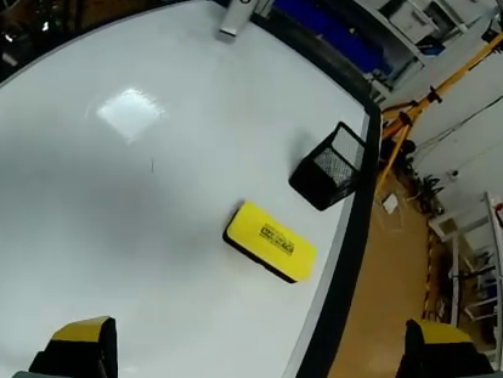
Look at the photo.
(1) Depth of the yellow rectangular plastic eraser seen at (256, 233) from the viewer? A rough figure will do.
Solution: 28 cm
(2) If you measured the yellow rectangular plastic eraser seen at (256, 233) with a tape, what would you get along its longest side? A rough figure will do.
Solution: 11 cm
